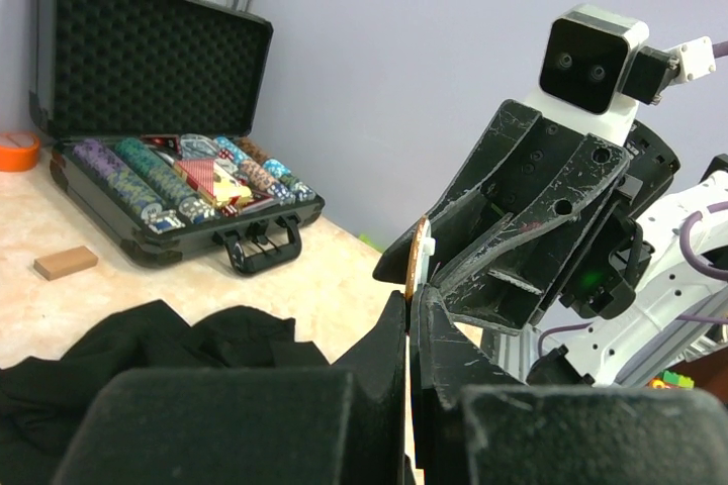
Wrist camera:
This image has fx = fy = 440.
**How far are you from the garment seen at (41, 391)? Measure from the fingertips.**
35 cm.

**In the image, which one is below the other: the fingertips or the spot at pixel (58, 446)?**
The spot at pixel (58, 446).

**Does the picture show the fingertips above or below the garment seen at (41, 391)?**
Above.

